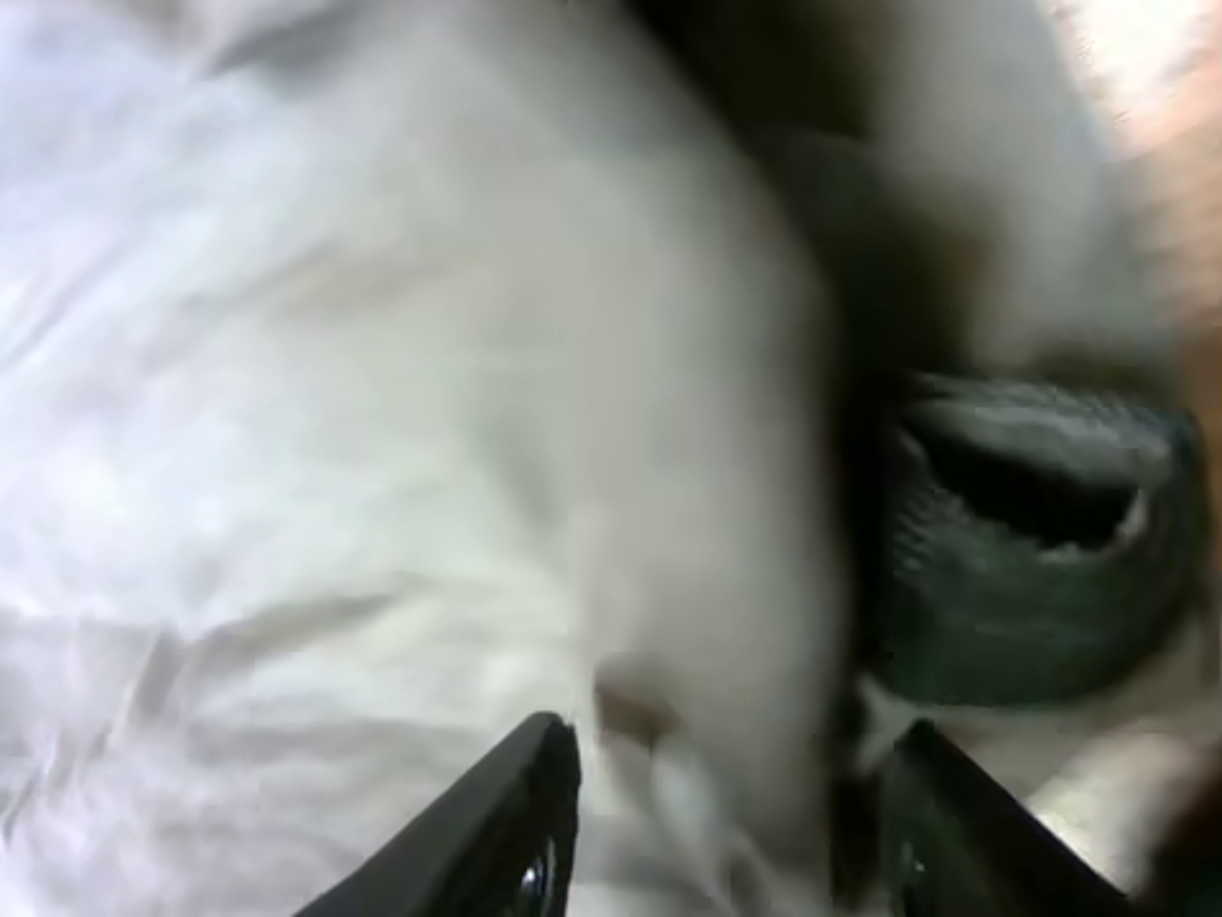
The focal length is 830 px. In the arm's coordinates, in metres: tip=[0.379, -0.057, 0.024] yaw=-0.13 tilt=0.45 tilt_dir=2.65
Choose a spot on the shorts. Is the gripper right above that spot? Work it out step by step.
Shorts: pixel (299, 383)
Where the gripper would land: (811, 638)
Offset right in the picture: about -0.104 m
Offset up in the picture: about 0.030 m
Picture right, in the arm's axes = (cos(yaw), sin(yaw)) = (cos(-0.13), sin(-0.13)) = (0.992, -0.130)
Picture up, in the arm's axes = (-sin(yaw), cos(yaw)) = (0.130, 0.992)
Move = offset right * picture right + offset up * picture up = -0.104 * (0.992, -0.130) + 0.030 * (0.130, 0.992) = (-0.099, 0.043) m
Goal = tip + move = (0.379, -0.057) + (-0.099, 0.043) = (0.280, -0.014) m
Distance to move = sqrt((-0.099)^2 + 0.043^2) = 0.108 m
Lined up (within 0.02 m)? 0.108 >= 0.02, so no
